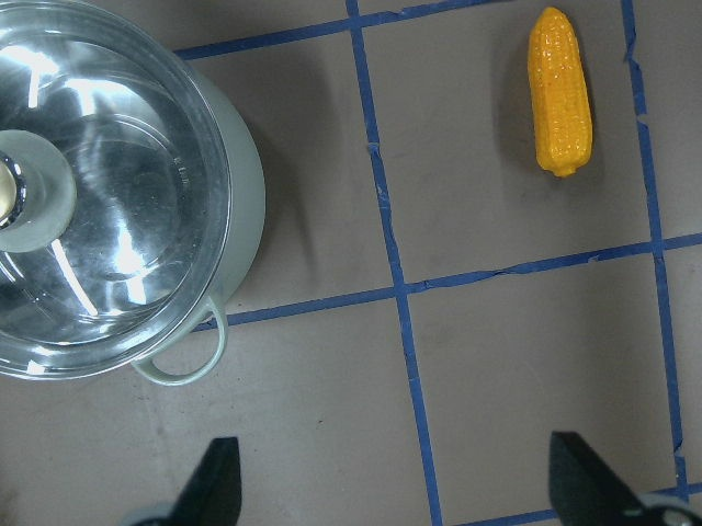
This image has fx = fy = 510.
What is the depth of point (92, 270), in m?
0.38
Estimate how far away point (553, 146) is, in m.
0.41
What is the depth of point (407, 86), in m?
0.44
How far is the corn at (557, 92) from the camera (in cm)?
39.2
